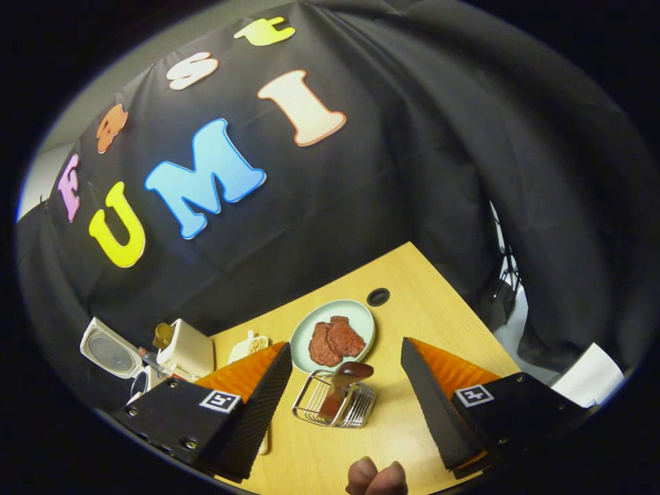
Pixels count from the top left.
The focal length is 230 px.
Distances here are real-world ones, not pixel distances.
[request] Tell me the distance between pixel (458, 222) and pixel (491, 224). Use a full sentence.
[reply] Measured point to point, pixel (458, 222) and pixel (491, 224) are 126mm apart.
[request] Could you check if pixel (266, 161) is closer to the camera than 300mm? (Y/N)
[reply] N
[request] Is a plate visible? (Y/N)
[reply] Y
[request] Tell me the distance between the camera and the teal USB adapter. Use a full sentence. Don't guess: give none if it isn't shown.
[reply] none
